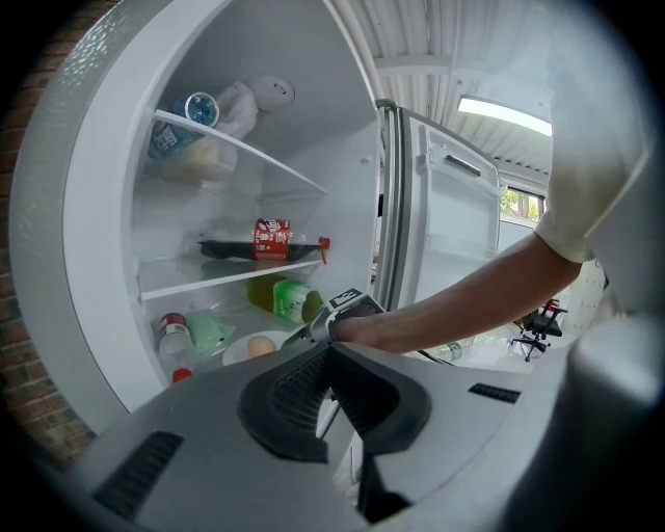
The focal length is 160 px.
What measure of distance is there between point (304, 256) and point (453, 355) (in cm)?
54.0

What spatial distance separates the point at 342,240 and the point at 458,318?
33.2 centimetres

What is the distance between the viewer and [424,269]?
372 mm

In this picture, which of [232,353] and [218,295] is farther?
[218,295]

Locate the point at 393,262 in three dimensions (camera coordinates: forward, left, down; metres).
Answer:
(0.379, -0.155, -0.011)

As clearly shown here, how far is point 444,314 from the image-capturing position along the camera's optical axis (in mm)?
147

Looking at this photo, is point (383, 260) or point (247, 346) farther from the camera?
point (383, 260)

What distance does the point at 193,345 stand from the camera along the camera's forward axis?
23.2 cm

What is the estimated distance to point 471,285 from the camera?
0.141 m

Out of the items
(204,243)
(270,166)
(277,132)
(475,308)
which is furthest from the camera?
(270,166)

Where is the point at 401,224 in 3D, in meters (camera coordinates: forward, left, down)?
(0.362, -0.173, -0.104)

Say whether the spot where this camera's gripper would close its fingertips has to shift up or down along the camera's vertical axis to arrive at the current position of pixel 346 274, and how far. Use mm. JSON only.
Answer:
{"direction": "up", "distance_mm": 31}

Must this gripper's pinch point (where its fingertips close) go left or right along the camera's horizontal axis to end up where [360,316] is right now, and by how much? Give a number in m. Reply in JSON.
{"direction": "right", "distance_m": 0.035}

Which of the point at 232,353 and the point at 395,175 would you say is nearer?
the point at 232,353

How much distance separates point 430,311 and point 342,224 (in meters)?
0.321

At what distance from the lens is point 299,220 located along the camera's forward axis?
47.2cm

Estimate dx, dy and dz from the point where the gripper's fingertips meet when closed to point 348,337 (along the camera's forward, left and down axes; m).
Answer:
(0.080, -0.014, 0.037)

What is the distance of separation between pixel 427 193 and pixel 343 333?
0.369 metres

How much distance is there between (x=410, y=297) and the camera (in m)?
0.382

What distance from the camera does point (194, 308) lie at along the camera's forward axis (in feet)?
1.171

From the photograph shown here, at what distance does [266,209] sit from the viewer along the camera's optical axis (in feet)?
1.714

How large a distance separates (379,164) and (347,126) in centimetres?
16.4

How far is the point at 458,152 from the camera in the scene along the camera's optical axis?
0.337 meters

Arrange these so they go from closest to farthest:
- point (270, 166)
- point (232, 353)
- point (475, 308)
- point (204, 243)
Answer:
1. point (475, 308)
2. point (232, 353)
3. point (204, 243)
4. point (270, 166)

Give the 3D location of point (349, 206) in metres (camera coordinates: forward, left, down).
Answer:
(0.404, -0.048, -0.163)

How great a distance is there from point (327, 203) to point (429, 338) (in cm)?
40.0

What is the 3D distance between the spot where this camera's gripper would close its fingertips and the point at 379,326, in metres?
0.086
